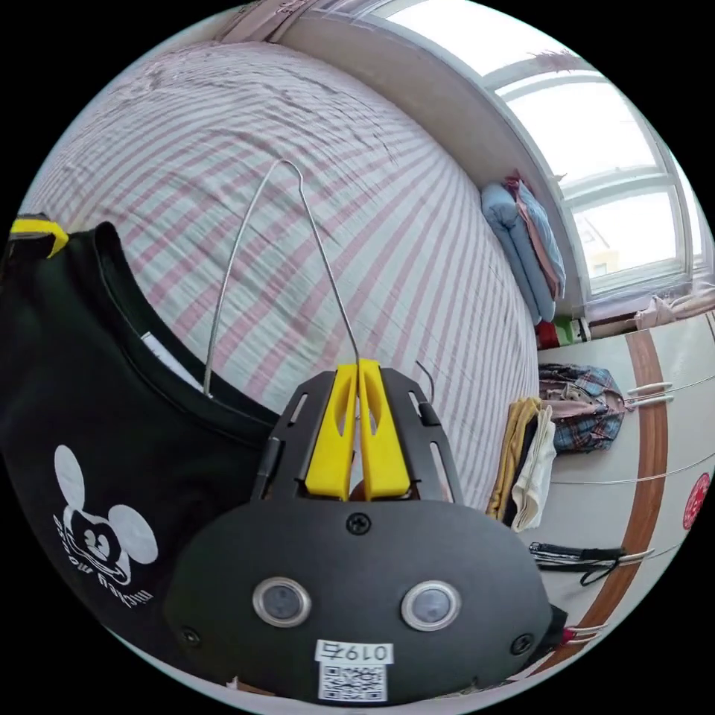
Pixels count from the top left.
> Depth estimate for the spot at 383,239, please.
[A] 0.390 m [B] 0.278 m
[B]
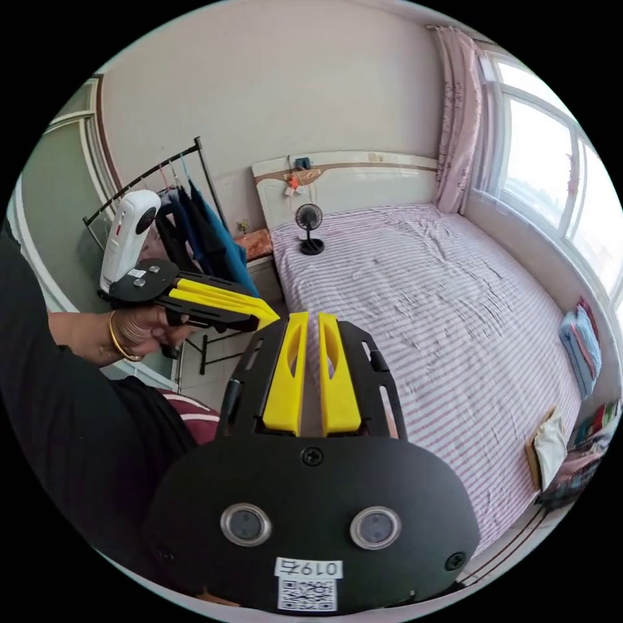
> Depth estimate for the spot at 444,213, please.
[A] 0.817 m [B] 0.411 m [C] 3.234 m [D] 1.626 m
[D]
